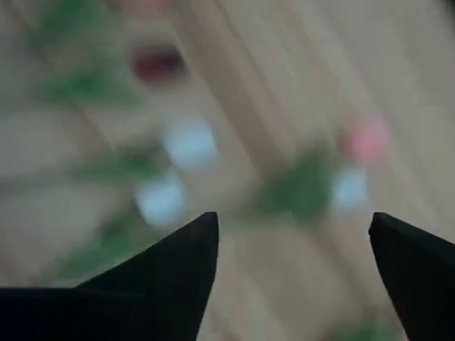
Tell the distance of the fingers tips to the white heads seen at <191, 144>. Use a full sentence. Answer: Measured from the fingertips, the white heads seen at <191, 144> is 0.204 m away.
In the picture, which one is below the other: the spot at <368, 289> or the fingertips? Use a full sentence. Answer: In the picture, the spot at <368, 289> is below the fingertips.
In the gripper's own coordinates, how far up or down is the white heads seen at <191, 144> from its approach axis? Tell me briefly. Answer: You'd move 0.022 m down.
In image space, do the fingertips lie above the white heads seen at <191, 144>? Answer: No.
